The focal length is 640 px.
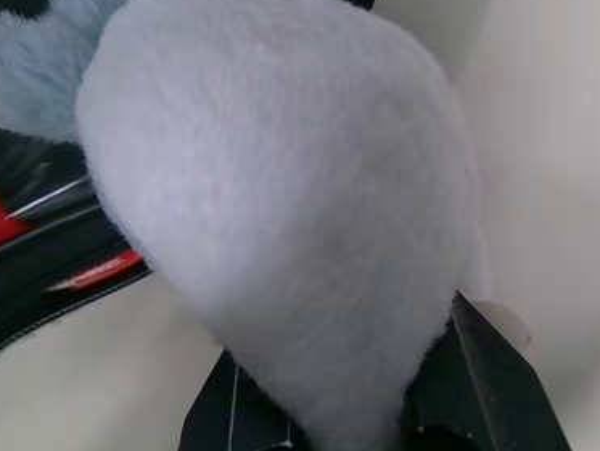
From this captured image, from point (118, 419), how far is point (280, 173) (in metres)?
0.100

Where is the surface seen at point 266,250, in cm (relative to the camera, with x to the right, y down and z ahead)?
(-0.3, 0.2, 5.9)

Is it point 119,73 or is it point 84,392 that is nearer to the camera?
point 119,73

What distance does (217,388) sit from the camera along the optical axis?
0.226ft

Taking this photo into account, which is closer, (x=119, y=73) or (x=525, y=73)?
(x=119, y=73)

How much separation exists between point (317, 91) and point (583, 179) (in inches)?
4.52

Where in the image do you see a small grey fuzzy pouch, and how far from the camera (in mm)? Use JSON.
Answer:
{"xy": [280, 184], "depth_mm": 59}

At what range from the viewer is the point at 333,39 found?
66 mm

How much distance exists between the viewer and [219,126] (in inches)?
2.36

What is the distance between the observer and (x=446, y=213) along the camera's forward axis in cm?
6.8

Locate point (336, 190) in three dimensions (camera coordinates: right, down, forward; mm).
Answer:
(3, -3, 60)

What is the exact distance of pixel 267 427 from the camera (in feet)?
0.208

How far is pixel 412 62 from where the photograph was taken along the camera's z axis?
6.9 cm

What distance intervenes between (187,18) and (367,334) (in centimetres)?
3.7

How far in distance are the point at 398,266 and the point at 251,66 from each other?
0.024 metres

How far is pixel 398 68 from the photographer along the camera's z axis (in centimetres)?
6.7

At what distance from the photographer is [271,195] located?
5.9 cm
